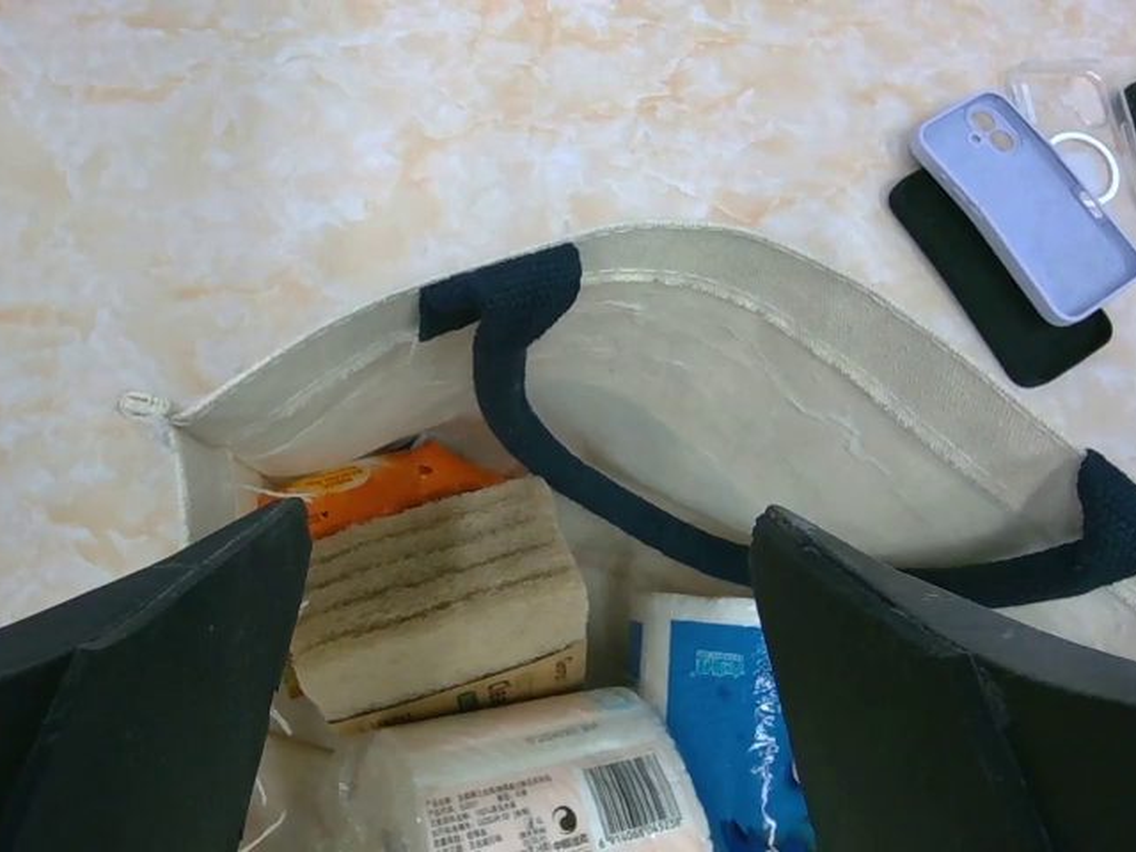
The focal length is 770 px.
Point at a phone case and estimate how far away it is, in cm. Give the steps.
Pixel: (1060, 244)
Edges: (952, 108), (1105, 302)
Size in the image = sqrt((1105 - 952)^2 + (302 - 108)^2) = 247 px
Actual size: about 15.2 cm
Depth = focal length * actual size / size in the image = 770 * 15.2 / 247 = 47.4 cm
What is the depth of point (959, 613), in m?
0.09
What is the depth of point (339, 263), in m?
0.44
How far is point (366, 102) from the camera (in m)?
0.46
